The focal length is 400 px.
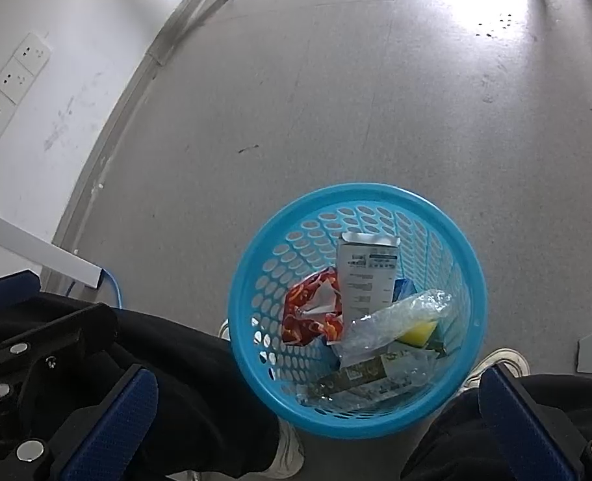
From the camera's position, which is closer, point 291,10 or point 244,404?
point 244,404

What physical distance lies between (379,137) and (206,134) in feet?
1.362

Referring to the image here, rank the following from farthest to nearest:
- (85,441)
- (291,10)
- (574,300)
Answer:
1. (291,10)
2. (574,300)
3. (85,441)

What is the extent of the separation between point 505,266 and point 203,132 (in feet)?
2.390

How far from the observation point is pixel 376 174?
2.371ft

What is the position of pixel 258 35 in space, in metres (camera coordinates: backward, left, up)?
(-1.028, 0.113, 0.583)

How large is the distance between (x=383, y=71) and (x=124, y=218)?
0.693 m

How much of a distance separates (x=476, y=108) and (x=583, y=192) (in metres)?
0.269

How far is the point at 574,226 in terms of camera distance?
0.555m

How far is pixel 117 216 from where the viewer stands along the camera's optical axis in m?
0.918

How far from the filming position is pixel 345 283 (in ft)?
1.579

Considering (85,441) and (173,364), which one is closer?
(85,441)

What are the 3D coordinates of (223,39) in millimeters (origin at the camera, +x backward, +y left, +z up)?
(-1079, 223, 601)

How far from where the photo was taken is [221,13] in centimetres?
115.4

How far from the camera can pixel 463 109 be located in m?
0.715

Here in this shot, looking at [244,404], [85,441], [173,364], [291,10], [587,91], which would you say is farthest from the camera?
[291,10]

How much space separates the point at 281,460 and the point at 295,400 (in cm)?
19.5

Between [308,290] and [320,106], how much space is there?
516 mm

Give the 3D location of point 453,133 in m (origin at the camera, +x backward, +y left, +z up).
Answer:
(-0.703, -0.297, 0.207)

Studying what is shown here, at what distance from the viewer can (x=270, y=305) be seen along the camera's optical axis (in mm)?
480

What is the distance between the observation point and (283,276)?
49.5cm

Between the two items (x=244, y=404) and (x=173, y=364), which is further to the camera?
(x=244, y=404)

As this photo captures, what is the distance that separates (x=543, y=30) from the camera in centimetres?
72.8
